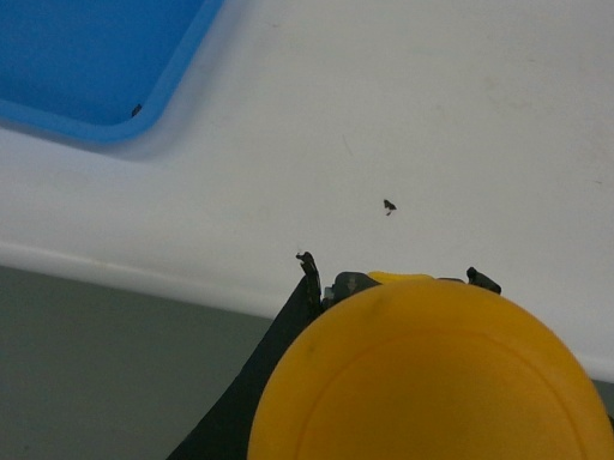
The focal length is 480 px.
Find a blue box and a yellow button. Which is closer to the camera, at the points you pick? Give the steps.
Blue box: at (108, 41), depth ≈ 36.4 cm
Yellow button: at (432, 379), depth ≈ 6.2 cm
Comparison: 6.2 < 36.4
Closer: yellow button
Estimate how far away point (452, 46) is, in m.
0.45
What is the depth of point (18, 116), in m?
0.29
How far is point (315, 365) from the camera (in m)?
0.07
